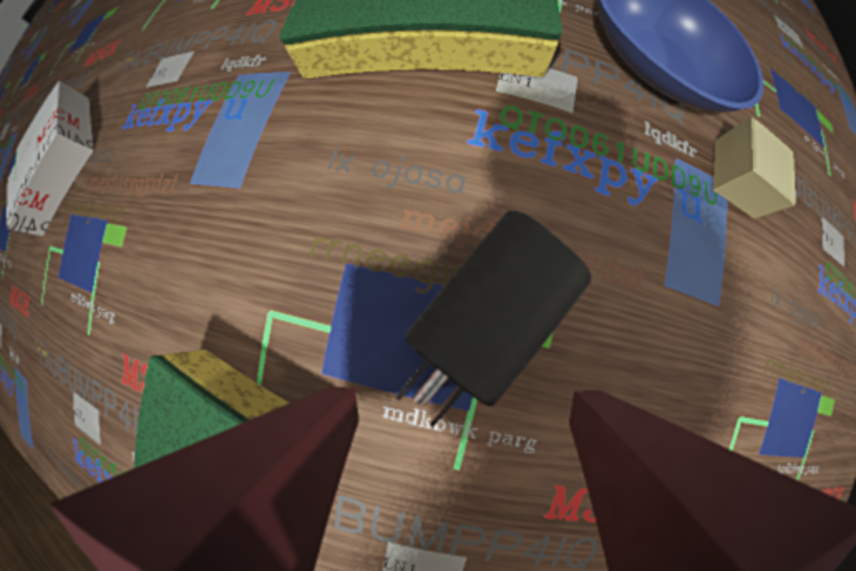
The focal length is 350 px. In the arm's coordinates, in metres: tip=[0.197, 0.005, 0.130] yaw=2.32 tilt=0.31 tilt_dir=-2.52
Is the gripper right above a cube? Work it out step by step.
Cube: pixel (753, 170)
Going straight down, the gripper lands at: (461, 387)
Gap right in the image ~ 0.118 m
Gap up in the image ~ 0.089 m
Image right, in the arm's axes = (cos(yaw), sin(yaw)) = (cos(2.32), sin(2.32)) = (-0.681, 0.732)
Image up, in the arm's axes = (-sin(yaw), cos(yaw)) = (-0.732, -0.681)
Move = gap right * image right + gap up * image up = 0.118 * (-0.681, 0.732) + 0.089 * (-0.732, -0.681) = (-0.146, 0.026) m
New position = tip + move = (0.197, 0.005) + (-0.146, 0.026) = (0.051, 0.031) m
Distance to move = sqrt((-0.146)**2 + 0.026**2) = 0.148 m
Lined up (within 0.02 m)? 0.148 >= 0.02, so no
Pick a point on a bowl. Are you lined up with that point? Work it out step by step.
Bowl: pixel (677, 40)
Going straight down, the gripper lands at: (461, 387)
Gap right in the image ~ 0.119 m
Gap up in the image ~ 0.185 m
Image right, in the arm's axes = (cos(yaw), sin(yaw)) = (cos(2.32), sin(2.32)) = (-0.681, 0.732)
Image up, in the arm's axes = (-sin(yaw), cos(yaw)) = (-0.732, -0.681)
Move = gap right * image right + gap up * image up = 0.119 * (-0.681, 0.732) + 0.185 * (-0.732, -0.681) = (-0.216, -0.039) m
New position = tip + move = (0.197, 0.005) + (-0.216, -0.039) = (-0.019, -0.034) m
Distance to move = sqrt((-0.216)**2 + (-0.039)**2) = 0.219 m
Lined up (within 0.02 m)? 0.219 >= 0.02, so no
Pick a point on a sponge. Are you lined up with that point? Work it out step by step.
Sponge: pixel (425, 9)
Going straight down, the gripper lands at: (461, 387)
Gap right in the image ~ -0.016 m
Gap up in the image ~ 0.141 m
Image right, in the arm's axes = (cos(yaw), sin(yaw)) = (cos(2.32), sin(2.32)) = (-0.681, 0.732)
Image up, in the arm's axes = (-sin(yaw), cos(yaw)) = (-0.732, -0.681)
Move = gap right * image right + gap up * image up = -0.016 * (-0.681, 0.732) + 0.141 * (-0.732, -0.681) = (-0.092, -0.108) m
New position = tip + move = (0.197, 0.005) + (-0.092, -0.108) = (0.105, -0.103) m
Distance to move = sqrt((-0.092)**2 + (-0.108)**2) = 0.142 m
Lined up (within 0.02 m)? 0.142 >= 0.02, so no
